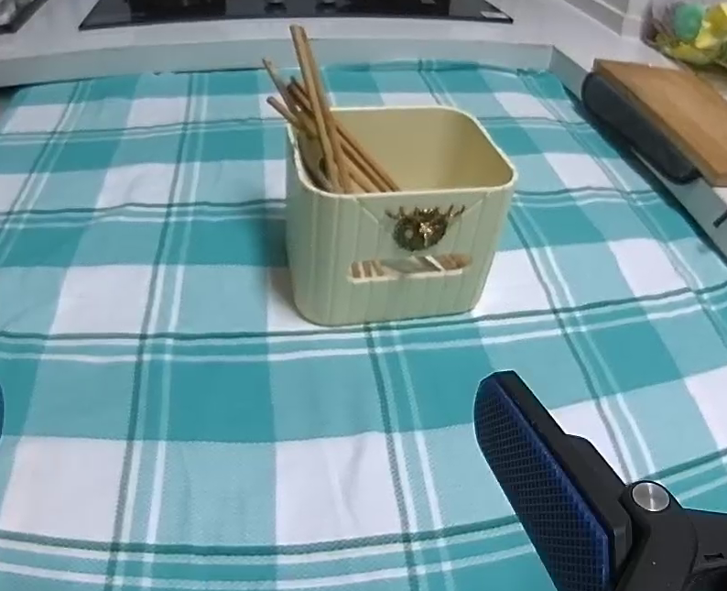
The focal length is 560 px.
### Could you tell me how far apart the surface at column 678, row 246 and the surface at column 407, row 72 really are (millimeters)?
about 472 mm

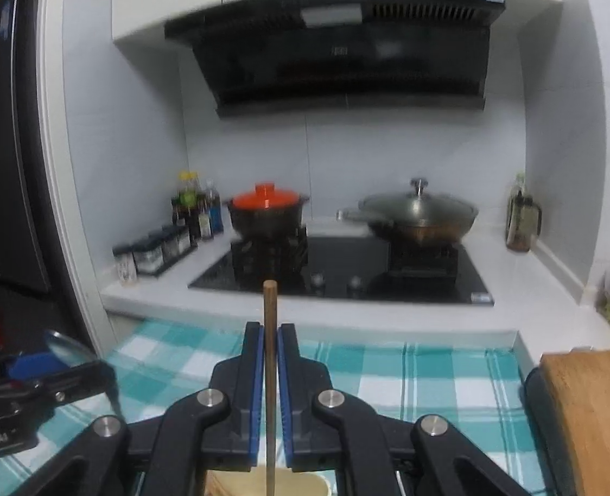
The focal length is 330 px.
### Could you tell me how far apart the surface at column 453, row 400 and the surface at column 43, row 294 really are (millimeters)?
about 1125 mm

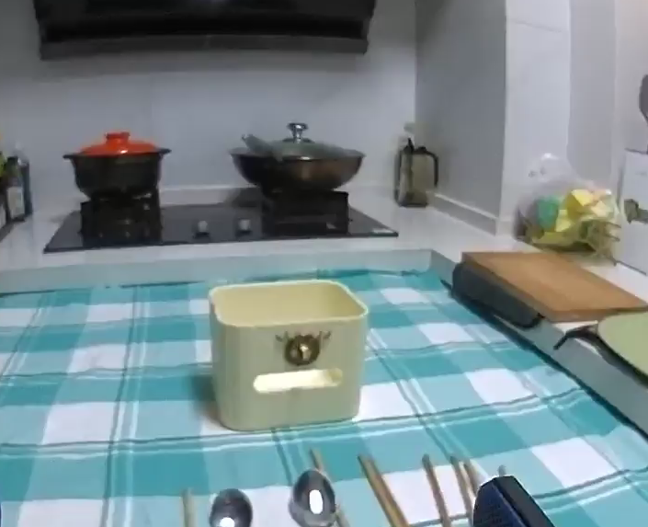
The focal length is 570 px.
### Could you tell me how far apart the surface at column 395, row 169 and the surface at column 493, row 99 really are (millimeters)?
about 493 mm

